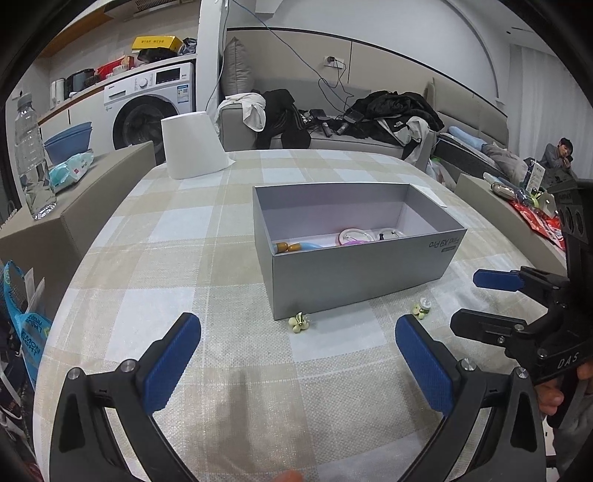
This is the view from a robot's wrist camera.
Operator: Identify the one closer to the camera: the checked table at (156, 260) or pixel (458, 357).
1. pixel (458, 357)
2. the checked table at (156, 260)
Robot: 1
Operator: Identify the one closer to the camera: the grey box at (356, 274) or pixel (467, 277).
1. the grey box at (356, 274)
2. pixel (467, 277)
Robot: 1
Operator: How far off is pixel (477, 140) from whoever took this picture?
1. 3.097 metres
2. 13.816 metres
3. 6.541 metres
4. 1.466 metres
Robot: 4
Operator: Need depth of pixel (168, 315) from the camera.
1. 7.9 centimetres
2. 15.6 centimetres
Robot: 2
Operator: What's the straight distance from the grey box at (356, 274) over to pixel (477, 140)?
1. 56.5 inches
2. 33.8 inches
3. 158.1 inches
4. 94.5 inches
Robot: 4
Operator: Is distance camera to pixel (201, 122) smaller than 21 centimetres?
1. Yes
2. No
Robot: 2
